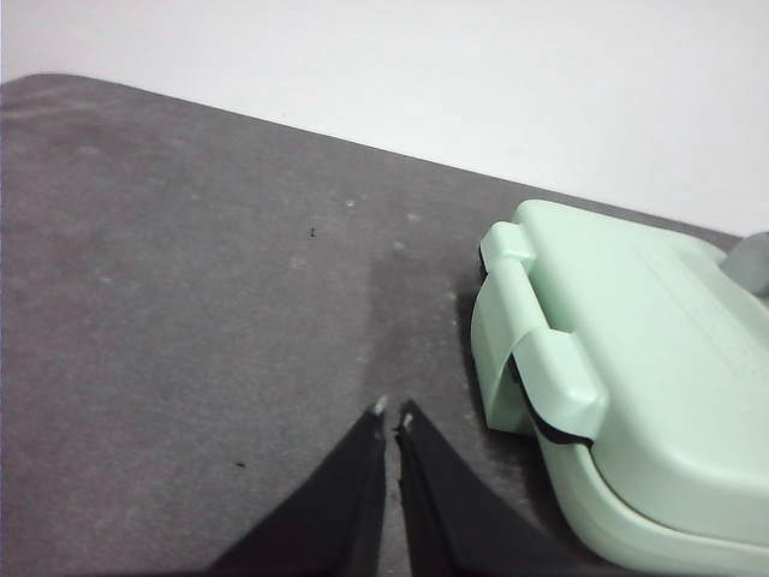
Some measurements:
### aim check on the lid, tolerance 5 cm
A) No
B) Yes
A

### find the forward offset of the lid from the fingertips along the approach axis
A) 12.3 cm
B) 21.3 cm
A

